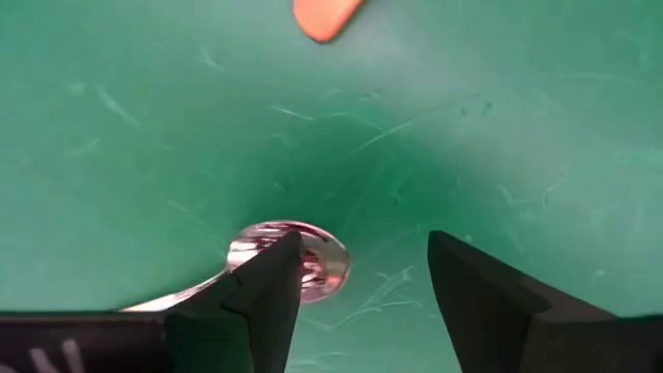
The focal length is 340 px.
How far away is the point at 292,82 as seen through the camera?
0.397 feet

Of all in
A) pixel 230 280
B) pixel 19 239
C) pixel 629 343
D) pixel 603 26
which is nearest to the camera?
pixel 629 343

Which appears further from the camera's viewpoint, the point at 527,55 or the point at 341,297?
the point at 341,297

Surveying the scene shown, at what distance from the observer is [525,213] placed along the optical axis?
0.410ft

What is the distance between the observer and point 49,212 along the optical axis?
0.454 ft

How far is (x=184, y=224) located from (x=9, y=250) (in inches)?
3.16

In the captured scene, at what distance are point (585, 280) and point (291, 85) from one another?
13.4 cm

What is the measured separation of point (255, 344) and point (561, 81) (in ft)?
0.41

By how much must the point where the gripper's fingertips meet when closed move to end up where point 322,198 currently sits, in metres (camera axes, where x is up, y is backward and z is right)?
(0.014, -0.020, -0.016)

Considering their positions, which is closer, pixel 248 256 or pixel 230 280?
pixel 230 280

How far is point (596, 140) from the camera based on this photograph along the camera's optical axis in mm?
118

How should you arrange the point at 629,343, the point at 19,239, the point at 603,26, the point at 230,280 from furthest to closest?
the point at 19,239 → the point at 603,26 → the point at 230,280 → the point at 629,343

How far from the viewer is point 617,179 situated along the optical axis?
0.12m

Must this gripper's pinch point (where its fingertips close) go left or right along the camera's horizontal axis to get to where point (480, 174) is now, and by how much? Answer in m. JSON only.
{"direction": "right", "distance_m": 0.042}

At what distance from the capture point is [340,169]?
12.6 centimetres

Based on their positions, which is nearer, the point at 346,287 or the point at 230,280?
the point at 230,280

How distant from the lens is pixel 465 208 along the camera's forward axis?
126 mm

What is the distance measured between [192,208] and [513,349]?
117 mm

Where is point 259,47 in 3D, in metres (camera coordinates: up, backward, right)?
(0.050, -0.119, -0.028)

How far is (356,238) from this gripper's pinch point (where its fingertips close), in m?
0.02

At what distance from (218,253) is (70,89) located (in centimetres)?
8.4

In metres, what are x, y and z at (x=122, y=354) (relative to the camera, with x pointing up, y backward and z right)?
(-0.018, -0.035, -0.022)

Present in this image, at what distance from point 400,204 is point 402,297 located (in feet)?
0.13

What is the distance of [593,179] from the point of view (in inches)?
4.75

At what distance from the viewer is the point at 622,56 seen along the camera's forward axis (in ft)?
0.37

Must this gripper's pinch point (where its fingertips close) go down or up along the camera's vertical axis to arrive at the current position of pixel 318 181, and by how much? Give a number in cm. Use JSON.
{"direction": "up", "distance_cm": 2.1}

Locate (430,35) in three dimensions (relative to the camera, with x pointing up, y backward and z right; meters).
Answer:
(0.052, -0.115, 0.032)
